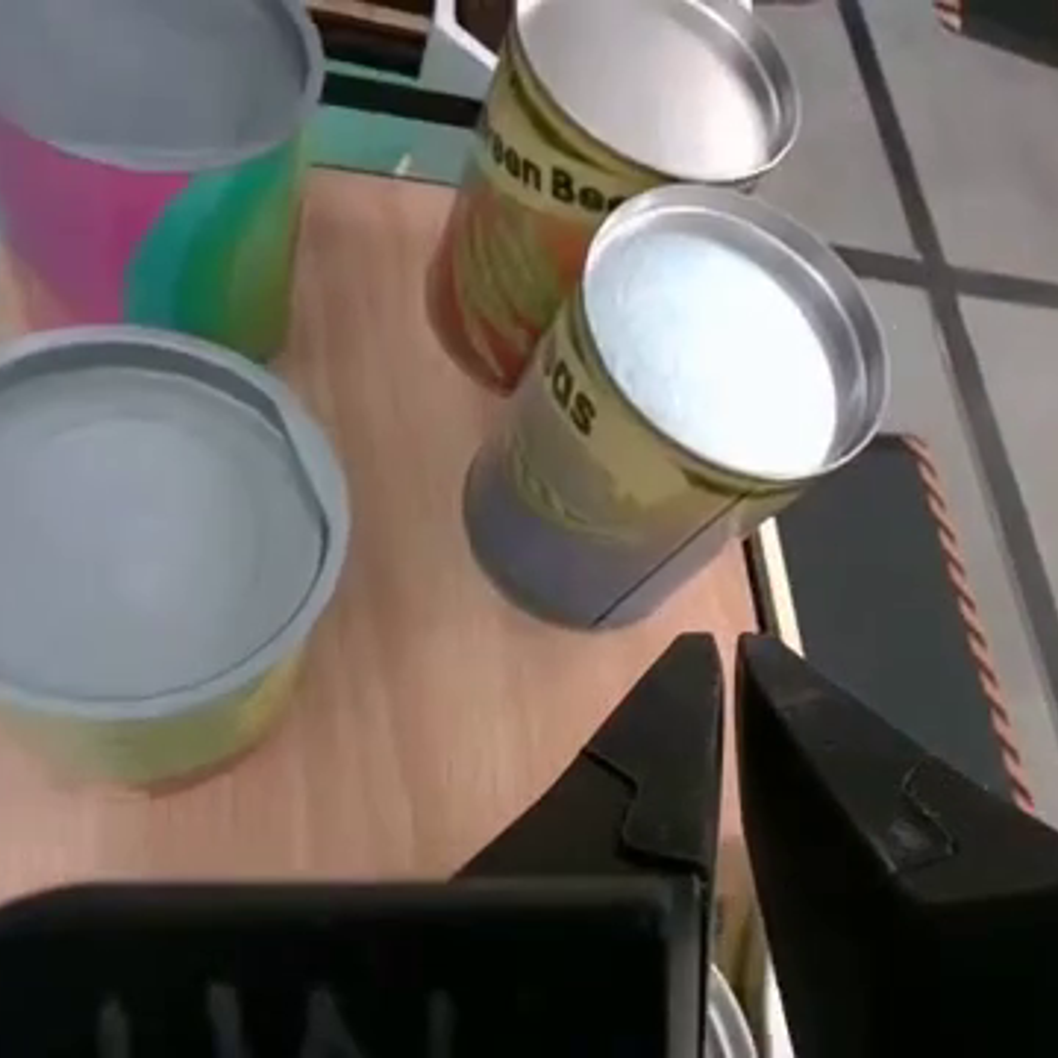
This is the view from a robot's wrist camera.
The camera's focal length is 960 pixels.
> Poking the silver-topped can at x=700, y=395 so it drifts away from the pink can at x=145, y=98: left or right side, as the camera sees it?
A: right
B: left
B
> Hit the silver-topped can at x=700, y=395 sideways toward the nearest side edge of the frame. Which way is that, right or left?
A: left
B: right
B
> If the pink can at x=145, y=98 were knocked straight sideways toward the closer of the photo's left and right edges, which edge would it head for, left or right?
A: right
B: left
B
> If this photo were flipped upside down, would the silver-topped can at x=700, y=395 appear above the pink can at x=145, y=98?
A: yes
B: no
A
